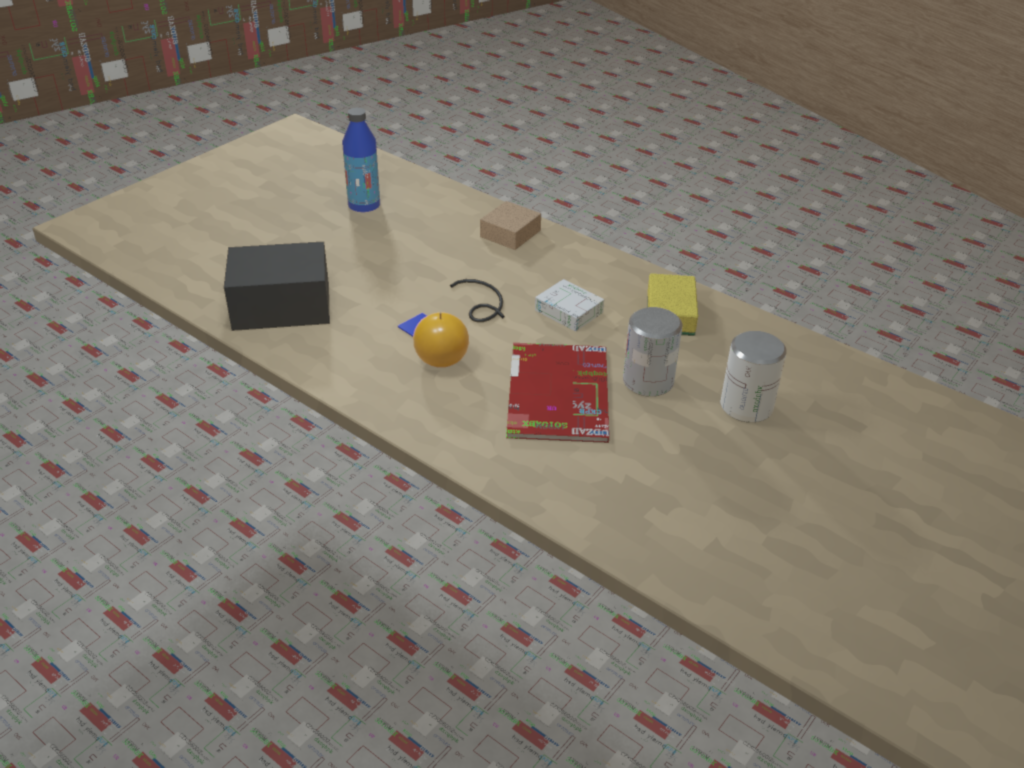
Query: Ranking the can at x=753, y=376 and the sponge at x=675, y=298 by distance from the camera, which comes out farther?
Result: sponge
Query: distance camera the book at x=558, y=393
(Unit: centimetres) Round it.
Result: 150
Query: Please compute the straight-line distance between the box at x=569, y=305 and the sponge at x=675, y=298. (Unit: centimetres) Round it.
Result: 16
